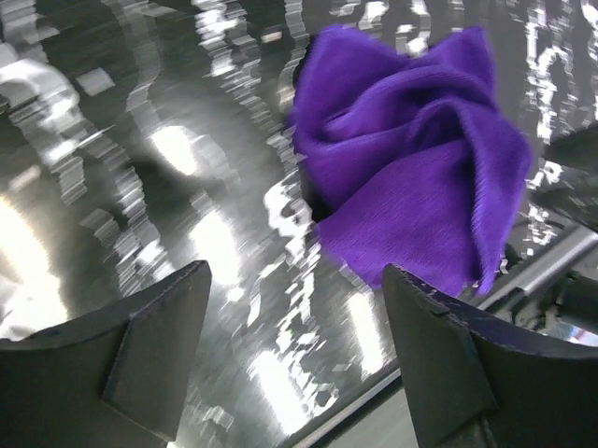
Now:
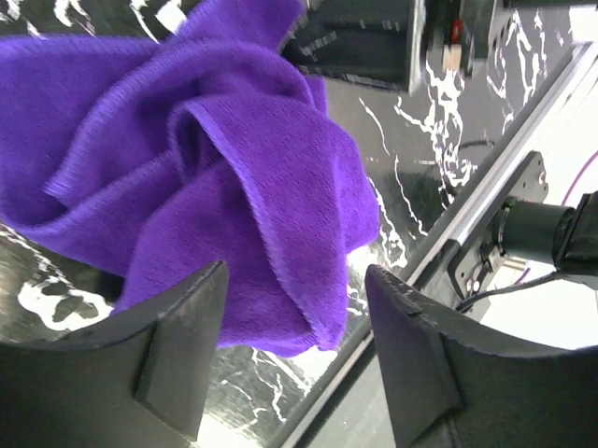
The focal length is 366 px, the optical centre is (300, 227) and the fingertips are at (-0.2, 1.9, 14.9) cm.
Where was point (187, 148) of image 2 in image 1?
[422, 129]
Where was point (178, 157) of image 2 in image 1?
[413, 132]
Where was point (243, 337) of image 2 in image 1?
[427, 261]
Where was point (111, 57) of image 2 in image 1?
[386, 59]
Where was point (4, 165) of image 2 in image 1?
[304, 101]
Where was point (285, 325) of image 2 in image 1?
[458, 264]
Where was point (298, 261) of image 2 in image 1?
[486, 222]
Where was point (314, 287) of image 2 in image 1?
[491, 244]
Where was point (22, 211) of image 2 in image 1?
[307, 133]
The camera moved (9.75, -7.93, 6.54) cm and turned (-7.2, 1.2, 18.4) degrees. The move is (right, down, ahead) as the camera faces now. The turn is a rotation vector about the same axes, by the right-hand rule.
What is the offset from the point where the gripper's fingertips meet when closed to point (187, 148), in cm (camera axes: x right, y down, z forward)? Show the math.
Match in image 1: (422, 129)
Lens distortion: small
Without the rotation = (422, 129) rotated by (7.2, -1.2, -18.4) degrees = (373, 45)
Shift in x = 373 − 187 = 186 px
Pixels from centre = 373 − 300 = 73 px
Depth = (focal length × move right − pixels from centre × move ahead) ÷ shift = (366 × 9.75 − 73 × 6.54) ÷ 186 = (3568.5 − 477.42) ÷ 186 = 3091.08 ÷ 186 = 16.6 cm
Right of the camera = (x − centre x) × depth ÷ focal length = (187 − 300) × 16.6 ÷ 366 = -5.1 cm
Down from the camera = (y − centre y) × depth ÷ focal length = (148 − 227) × 16.6 ÷ 366 = -3.6 cm
Offset = (right, down, depth) − fingertips = (-5.1, -3.6, 16.6) − (-0.2, 1.9, 14.9) = (-4.9, -5.5, 1.7) cm
Between the fingers? no
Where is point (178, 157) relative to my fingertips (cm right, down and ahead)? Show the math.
Match in image 1: (413, 132)
Lens distortion: small
Without the rotation = (413, 132) rotated by (7.2, -1.2, -18.4) degrees = (365, 51)
Shift in x = 365 − 178 = 187 px
Pixels from centre = 365 − 300 = 65 px
Depth = (focal length × move right − pixels from centre × move ahead) ÷ shift = (366 × 9.75 − 65 × 6.54) ÷ 187 = (3568.5 − 425.1) ÷ 187 = 3143.4 ÷ 187 = 16.8 cm
Right of the camera = (x − centre x) × depth ÷ focal length = (178 − 300) × 16.8 ÷ 366 = -5.6 cm
Down from the camera = (y − centre y) × depth ÷ focal length = (157 − 227) × 16.8 ÷ 366 = -3.2 cm
Offset = (right, down, depth) − fingertips = (-5.6, -3.2, 16.8) − (-0.2, 1.9, 14.9) = (-5.4, -5.1, 1.9) cm
Between the fingers? no
